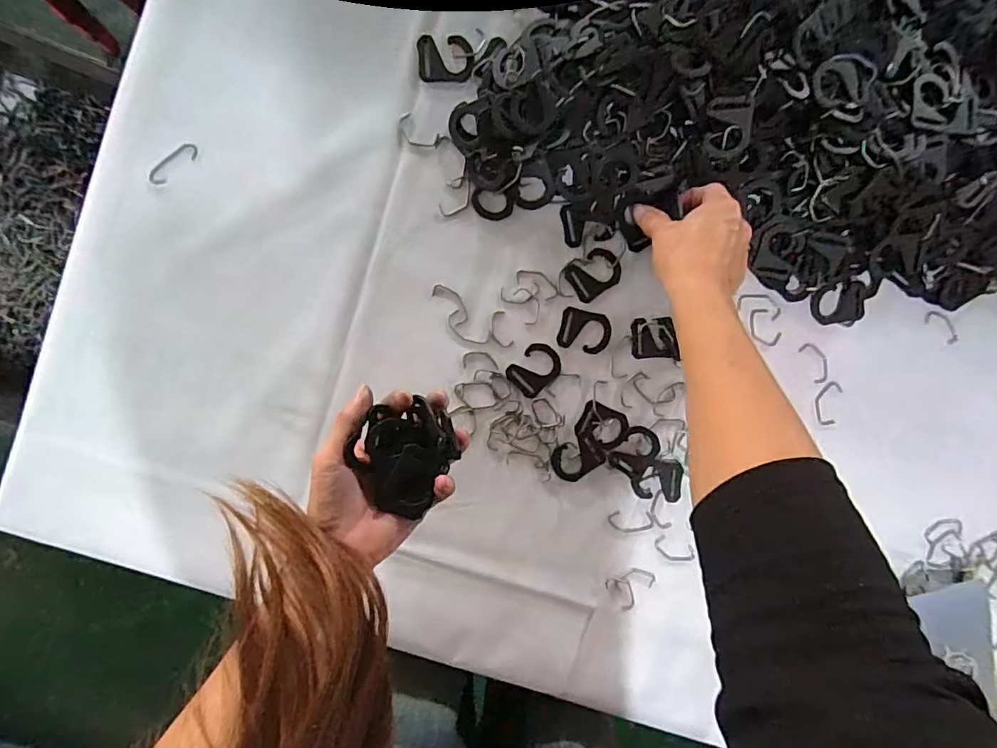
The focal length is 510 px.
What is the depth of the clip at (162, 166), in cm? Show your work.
Opposite edges: (149, 182), (197, 145)
Actual size ≈ 4.8 cm
Size in pixels = √((197 - 149)² + (182 - 145)²) = 61 px
Distance from the camera = focal length · actual size / size in pixels = 510 · 4.8 / 61 = 40.1 cm
